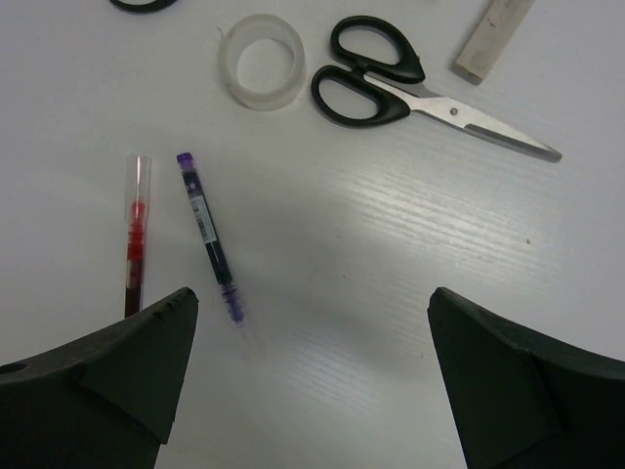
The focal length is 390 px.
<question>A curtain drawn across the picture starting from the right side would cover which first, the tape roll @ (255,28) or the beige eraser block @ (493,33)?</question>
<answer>the beige eraser block</answer>
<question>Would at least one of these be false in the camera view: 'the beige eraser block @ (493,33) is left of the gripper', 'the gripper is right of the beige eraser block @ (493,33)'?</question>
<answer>yes</answer>
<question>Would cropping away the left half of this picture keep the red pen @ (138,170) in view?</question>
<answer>no</answer>
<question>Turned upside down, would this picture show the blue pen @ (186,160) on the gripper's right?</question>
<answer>yes</answer>
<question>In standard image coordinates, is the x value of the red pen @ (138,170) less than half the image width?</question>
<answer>yes</answer>
